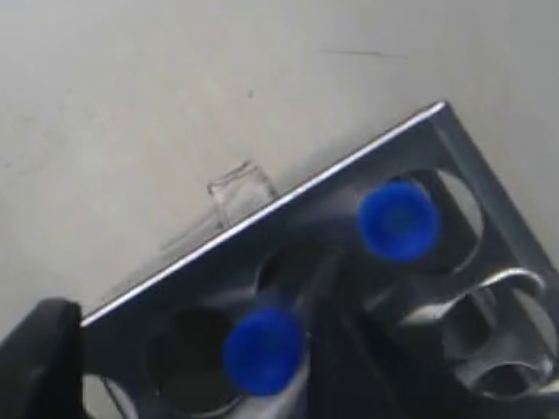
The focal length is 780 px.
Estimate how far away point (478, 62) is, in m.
0.238
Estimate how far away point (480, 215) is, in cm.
15.0
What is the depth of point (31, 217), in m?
0.244
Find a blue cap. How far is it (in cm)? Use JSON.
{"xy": [265, 346], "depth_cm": 12.2}
